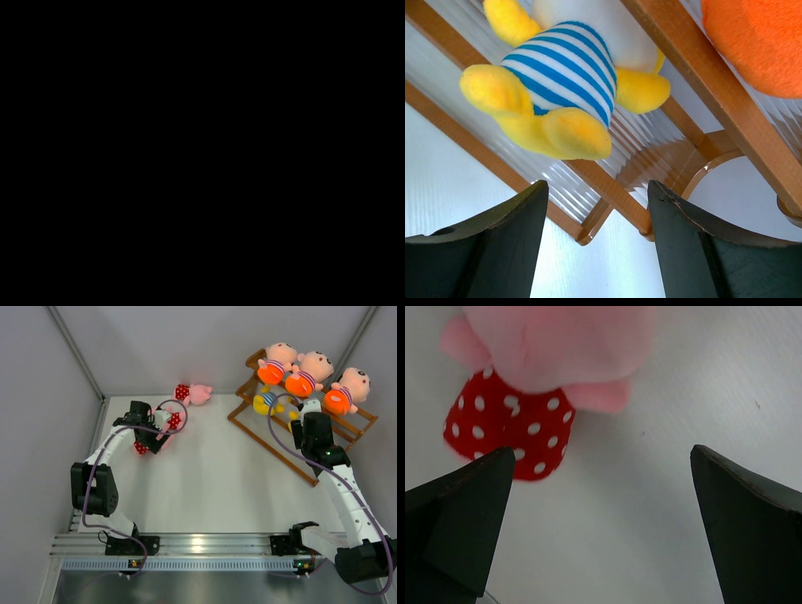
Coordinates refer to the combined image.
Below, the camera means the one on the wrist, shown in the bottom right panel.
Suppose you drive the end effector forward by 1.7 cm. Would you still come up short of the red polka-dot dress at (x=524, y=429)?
yes

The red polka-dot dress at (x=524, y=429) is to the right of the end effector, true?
no

